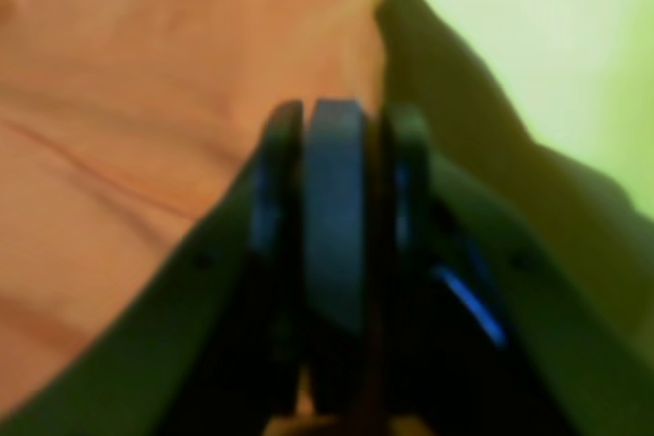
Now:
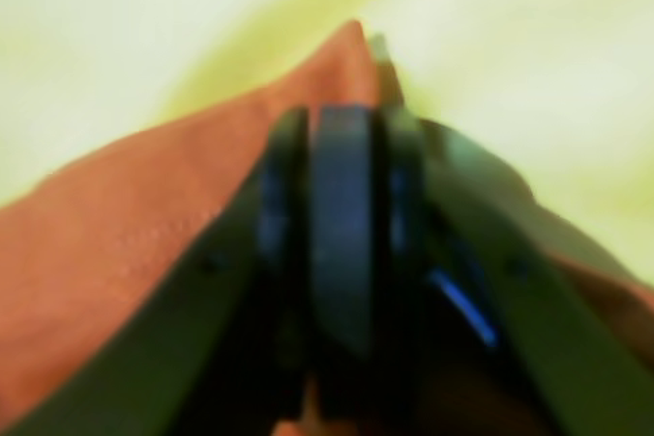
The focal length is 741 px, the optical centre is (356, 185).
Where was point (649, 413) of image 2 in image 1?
on the gripper
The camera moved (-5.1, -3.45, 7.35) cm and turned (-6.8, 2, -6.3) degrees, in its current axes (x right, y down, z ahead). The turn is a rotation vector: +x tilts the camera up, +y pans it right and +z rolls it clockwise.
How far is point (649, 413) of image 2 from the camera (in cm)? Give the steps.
Same point in image 1: it moves with the camera, so can't triangulate
Depth by eye ≈ 6.6 cm
